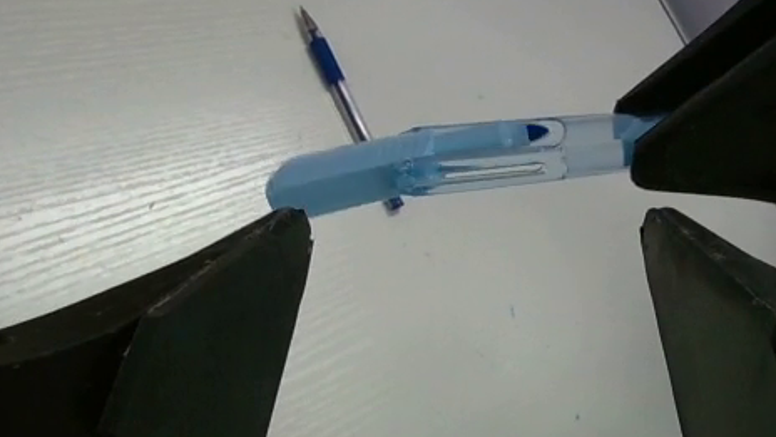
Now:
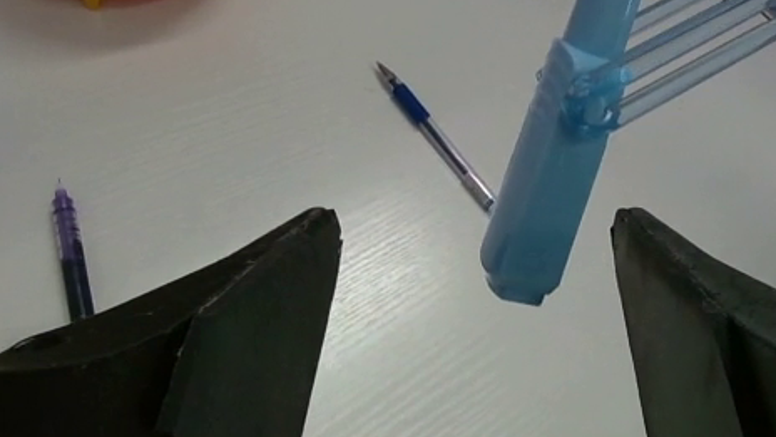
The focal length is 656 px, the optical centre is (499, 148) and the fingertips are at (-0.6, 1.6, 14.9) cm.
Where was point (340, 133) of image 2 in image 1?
[243, 76]
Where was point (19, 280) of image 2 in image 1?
out of view
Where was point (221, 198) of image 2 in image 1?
[93, 121]
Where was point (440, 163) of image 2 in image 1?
[344, 134]
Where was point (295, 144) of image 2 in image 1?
[190, 78]
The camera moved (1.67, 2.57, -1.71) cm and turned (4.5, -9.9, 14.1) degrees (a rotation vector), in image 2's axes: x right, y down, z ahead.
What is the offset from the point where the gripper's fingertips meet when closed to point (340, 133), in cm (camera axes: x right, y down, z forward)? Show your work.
In image 1: (243, 76)
Lens distortion: small
With the camera's turn undone = (243, 76) rotated by (-4.5, 9.9, -14.1) degrees = (363, 177)
Disparity in y = 177 - 133 = 44 px
Pixels from centre = 177 - 148 = 29 px
Depth = (focal length * move down - pixels from centre * move ahead) / disparity = (656 * 2.57 - 29 * (-1.71)) / 44 = (1685.92 - (-49.59)) / 44 = 1735.51 / 44 = 39.4 cm
Right of the camera = (x - centre x) * depth / focal length = (340 - 499) * 39.4 / 656 = -9.5 cm
Down from the camera = (y - centre y) * depth / focal length = (133 - 148) * 39.4 / 656 = -0.9 cm
Offset = (right, down, depth) - fingertips = (-9.5, -0.9, 39.4) - (-0.6, 1.6, 14.9) = (-8.9, -2.5, 24.5) cm
Would closing now pinch that exact spot? no
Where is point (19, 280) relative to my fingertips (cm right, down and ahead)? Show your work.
In image 1: out of view, so can't triangulate
Depth by eye ~ 28.6 cm
Right of the camera ~ -21.3 cm
Down from the camera ~ 5.8 cm
Offset = (right, down, depth) - fingertips = (-21.3, 5.8, 28.6) - (-0.6, 1.6, 14.9) = (-20.7, 4.2, 13.7) cm
Would closing now pinch that exact spot? no
